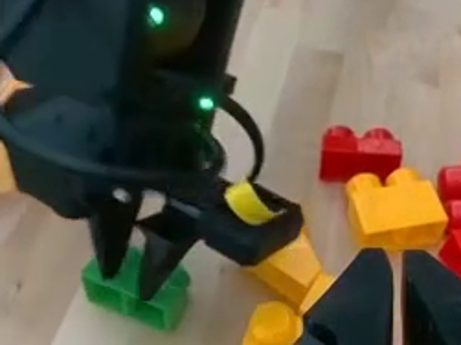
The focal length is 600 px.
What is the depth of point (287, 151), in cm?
50.0
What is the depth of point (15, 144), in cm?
24.6
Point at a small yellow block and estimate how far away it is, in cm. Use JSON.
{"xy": [276, 323], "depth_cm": 34.9}
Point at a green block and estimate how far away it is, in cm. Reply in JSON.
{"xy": [114, 294], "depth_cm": 38.7}
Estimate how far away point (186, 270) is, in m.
0.425
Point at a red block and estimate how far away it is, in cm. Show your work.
Pixel: (355, 155)
Endpoints: (322, 154), (401, 154)
Apparent span = 401 − 322 = 79 px
Actual span ≈ 6.1 cm
Depth = focal length × actual span / apparent span = 600 × 6.1 / 79 = 46.3 cm
